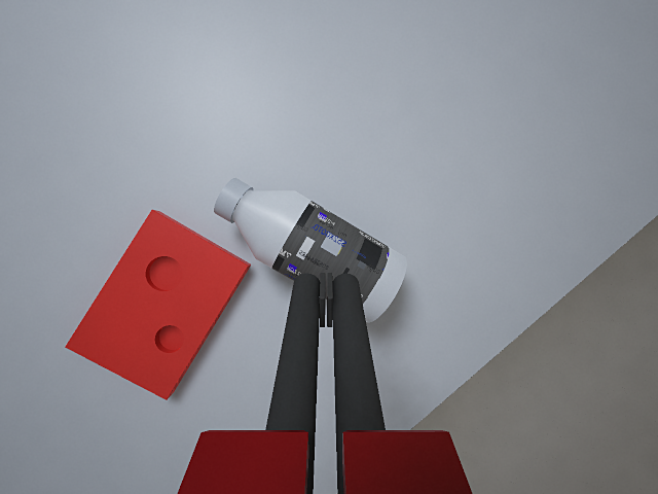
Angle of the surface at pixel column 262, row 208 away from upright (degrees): 57 deg
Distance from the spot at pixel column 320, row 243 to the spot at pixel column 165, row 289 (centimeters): 13 cm
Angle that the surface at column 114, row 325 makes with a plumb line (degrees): 90 deg
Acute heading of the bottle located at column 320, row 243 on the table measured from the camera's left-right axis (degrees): 30 deg
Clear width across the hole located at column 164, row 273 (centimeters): 3 cm
